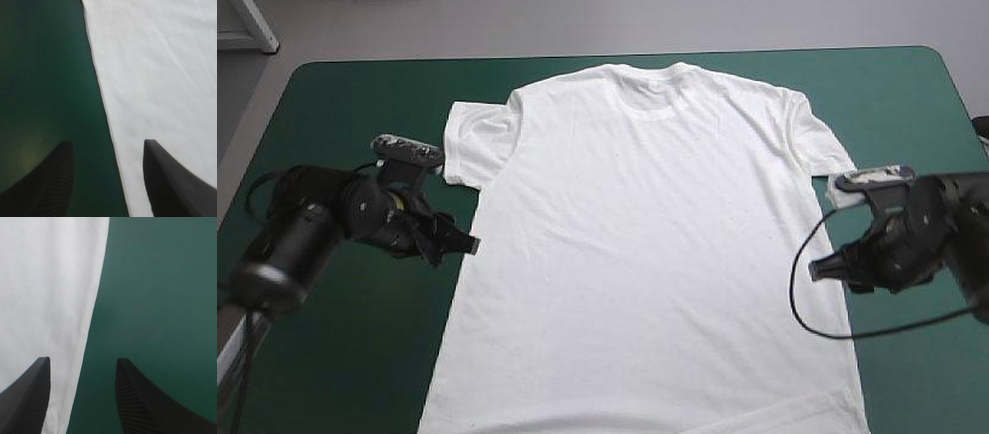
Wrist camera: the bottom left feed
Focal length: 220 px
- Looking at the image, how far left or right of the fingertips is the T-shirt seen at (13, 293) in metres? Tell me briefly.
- Something like 0.070 metres left.
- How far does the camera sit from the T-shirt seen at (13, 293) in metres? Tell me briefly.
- It's 0.227 metres away.
